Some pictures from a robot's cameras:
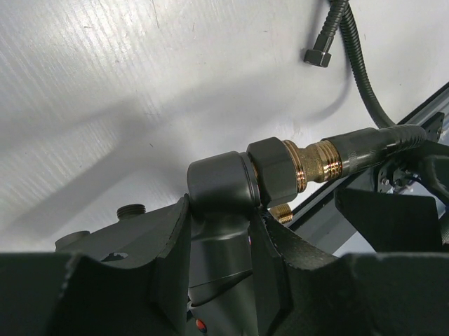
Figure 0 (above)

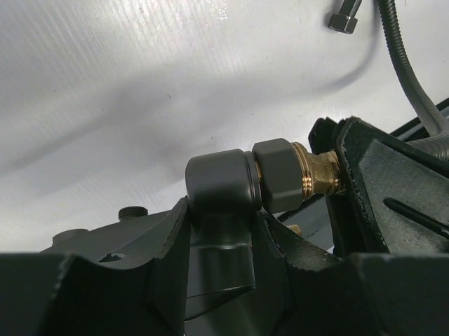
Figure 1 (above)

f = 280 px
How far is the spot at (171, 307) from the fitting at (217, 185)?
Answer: 51 mm
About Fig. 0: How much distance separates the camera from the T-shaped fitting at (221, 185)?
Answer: 124 mm
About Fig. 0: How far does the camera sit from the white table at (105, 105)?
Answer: 189 mm
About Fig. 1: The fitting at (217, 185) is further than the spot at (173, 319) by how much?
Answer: 28 mm
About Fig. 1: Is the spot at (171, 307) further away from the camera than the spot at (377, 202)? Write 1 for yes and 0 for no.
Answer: 0
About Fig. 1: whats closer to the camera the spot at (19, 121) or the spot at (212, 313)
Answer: The spot at (212, 313)
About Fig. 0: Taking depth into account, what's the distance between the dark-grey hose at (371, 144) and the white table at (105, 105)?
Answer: 170 mm
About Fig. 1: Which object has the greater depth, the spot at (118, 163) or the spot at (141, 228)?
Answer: The spot at (118, 163)
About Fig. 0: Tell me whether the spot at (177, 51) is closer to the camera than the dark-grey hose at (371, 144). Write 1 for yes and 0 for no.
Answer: 0
